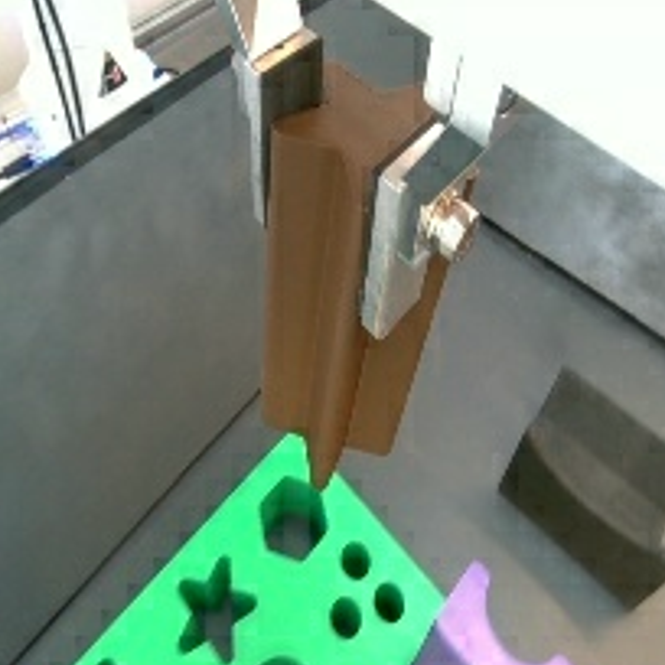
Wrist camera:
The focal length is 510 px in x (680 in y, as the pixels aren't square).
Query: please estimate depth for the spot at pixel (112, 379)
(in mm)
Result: 408
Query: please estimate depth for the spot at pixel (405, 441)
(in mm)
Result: 477
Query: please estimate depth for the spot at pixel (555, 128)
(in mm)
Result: 593
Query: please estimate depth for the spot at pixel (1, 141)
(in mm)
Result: 614
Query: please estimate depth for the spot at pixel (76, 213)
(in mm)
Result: 395
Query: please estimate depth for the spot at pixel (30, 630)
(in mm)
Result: 368
